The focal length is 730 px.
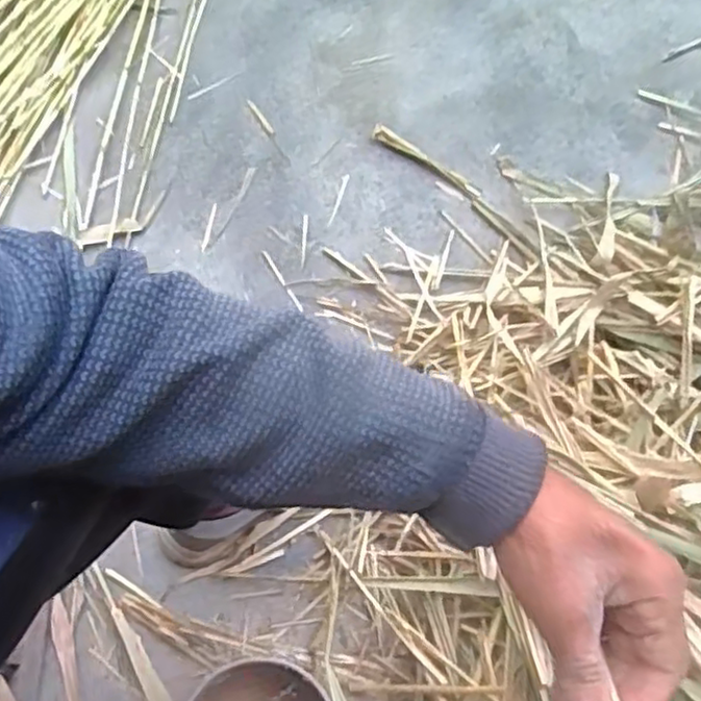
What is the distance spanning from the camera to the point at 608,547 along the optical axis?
0.34 metres

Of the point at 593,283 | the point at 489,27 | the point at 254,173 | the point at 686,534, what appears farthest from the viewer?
the point at 489,27

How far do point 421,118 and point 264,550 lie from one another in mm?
681

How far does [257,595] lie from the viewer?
824 mm

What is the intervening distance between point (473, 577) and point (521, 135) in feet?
2.21

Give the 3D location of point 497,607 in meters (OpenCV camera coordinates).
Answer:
(0.155, 0.272, 0.759)

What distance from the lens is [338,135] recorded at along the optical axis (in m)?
1.09

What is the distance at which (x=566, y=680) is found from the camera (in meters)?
0.34

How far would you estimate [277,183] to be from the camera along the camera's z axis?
1.06 meters

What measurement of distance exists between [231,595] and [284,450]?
54.8 centimetres

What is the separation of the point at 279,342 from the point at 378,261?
26.86 inches

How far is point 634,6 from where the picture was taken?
1237 mm

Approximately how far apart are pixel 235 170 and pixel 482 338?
444 mm

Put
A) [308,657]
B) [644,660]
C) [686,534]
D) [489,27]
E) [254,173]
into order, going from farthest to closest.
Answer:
[489,27]
[254,173]
[308,657]
[686,534]
[644,660]

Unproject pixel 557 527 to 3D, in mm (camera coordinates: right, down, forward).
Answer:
(96, 82, 337)

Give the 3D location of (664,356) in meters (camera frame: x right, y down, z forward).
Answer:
(0.368, 0.009, 0.875)

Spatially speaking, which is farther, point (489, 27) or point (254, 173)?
point (489, 27)

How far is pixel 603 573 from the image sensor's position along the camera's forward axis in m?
0.34

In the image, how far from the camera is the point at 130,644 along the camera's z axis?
2.562ft

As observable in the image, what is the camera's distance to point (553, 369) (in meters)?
0.93

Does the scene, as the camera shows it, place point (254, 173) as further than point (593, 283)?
Yes

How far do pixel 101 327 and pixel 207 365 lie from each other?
0.05 metres

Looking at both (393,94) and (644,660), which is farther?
(393,94)
